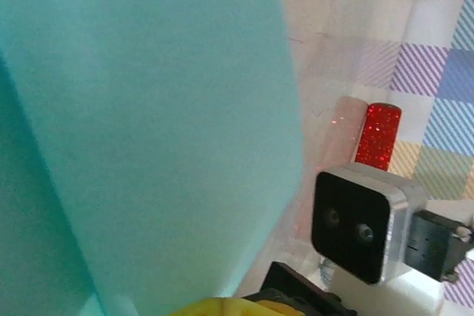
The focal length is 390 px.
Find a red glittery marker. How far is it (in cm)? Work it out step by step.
Pixel: (381, 125)
Edges: (363, 130), (394, 139)
Apparent span = √((394 − 363)² + (139 − 130)²) = 32 px
Actual span ≈ 3.7 cm
Distance from the camera = focal length × actual span / apparent span = 390 × 3.7 / 32 = 45.1 cm
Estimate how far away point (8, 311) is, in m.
0.077
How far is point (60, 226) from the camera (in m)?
0.084
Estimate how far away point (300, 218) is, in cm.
29.6
